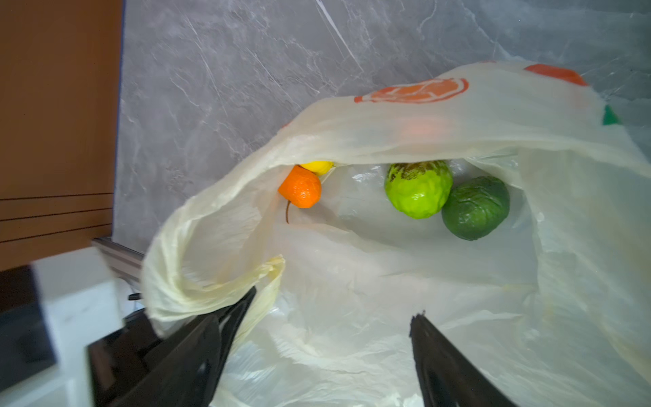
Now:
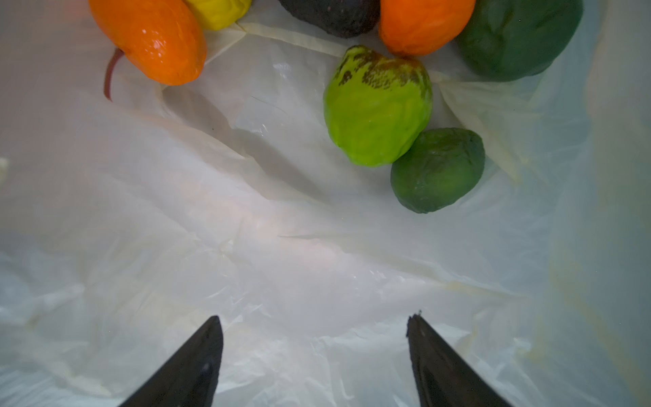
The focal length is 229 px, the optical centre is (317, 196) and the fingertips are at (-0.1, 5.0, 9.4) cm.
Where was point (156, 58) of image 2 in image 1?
[303, 199]
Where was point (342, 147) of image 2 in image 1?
[402, 211]
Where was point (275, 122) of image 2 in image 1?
[360, 207]
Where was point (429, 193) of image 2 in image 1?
[469, 226]
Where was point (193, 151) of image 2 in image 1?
[322, 235]
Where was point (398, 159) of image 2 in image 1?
[441, 208]
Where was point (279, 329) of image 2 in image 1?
[392, 330]
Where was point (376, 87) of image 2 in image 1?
[409, 179]
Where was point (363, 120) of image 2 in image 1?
[408, 196]
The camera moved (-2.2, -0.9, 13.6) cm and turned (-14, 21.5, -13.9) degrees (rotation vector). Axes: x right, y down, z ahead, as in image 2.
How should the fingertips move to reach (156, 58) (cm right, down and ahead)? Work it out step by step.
Match in image 1: (303, 199)
Lens distortion: small, but non-square pixels can throw off triangulation
Depth ~ 13.7 cm
Right of the camera ~ -9.7 cm
Down from the camera ~ -7.7 cm
From the fingertips = (right, down, depth) - fingertips = (-9.7, -7.7, 13.7) - (-0.1, 5.0, 9.4) = (-9.6, -12.7, 4.3) cm
Would the fingertips close on that exact spot? no
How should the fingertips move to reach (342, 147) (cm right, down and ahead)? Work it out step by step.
Match in image 1: (402, 211)
Lens distortion: small
With the camera's turn undone = (402, 211) rotated by (14, -21.5, 13.9) degrees = (314, 164)
Shift in x = 314 - 342 = -28 px
Pixels from centre = 314 - 317 = -3 px
Depth = (focal length * move right - pixels from centre * move ahead) / shift = (229 * (-2.2) - (-3) * 13.6) / (-28) = (-503.8 - (-40.8)) / (-28) = -463 / (-28) = 16.5 cm
Right of the camera = (x - centre x) * depth / focal length = (342 - 317) * 16.5 / 229 = 1.8 cm
Down from the camera = (y - centre y) * depth / focal length = (147 - 196) * 16.5 / 229 = -3.5 cm
From the fingertips = (right, down, depth) - fingertips = (1.8, -3.5, 16.5) - (-0.1, 5.0, 9.4) = (1.9, -8.5, 7.1) cm
Would the fingertips close on that exact spot? no
